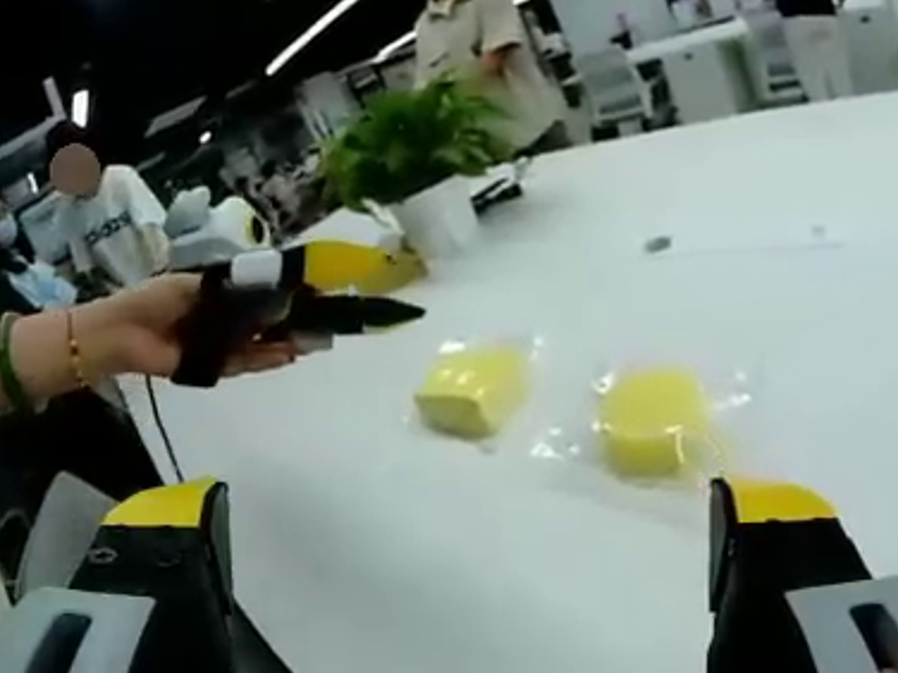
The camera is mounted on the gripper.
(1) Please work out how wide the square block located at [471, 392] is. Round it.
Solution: 10 cm.
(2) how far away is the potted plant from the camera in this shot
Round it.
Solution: 86 cm.
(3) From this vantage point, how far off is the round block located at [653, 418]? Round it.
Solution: 31 cm.
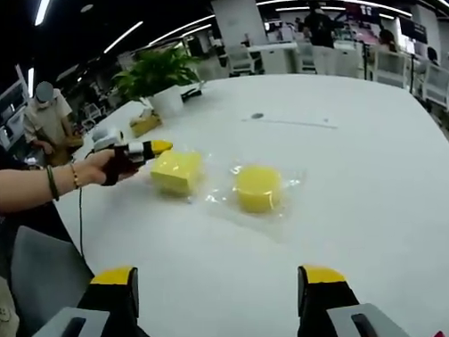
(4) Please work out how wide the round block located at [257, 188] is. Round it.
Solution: 7 cm.
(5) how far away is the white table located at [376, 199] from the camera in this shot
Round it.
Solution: 24 cm.
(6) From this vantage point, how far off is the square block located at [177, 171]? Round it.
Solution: 37 cm.
